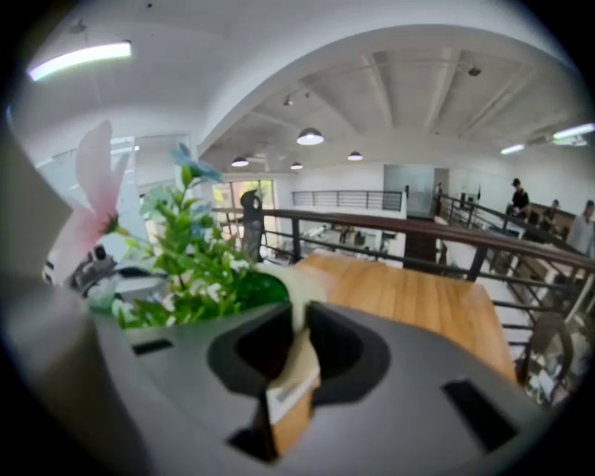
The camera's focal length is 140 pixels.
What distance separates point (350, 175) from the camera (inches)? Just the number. 243.8
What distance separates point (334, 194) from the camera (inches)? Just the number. 269.4
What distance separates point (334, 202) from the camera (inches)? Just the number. 273.8
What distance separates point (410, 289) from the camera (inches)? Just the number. 19.2
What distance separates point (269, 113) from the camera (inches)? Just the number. 132.8
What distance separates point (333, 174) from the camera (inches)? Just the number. 261.8
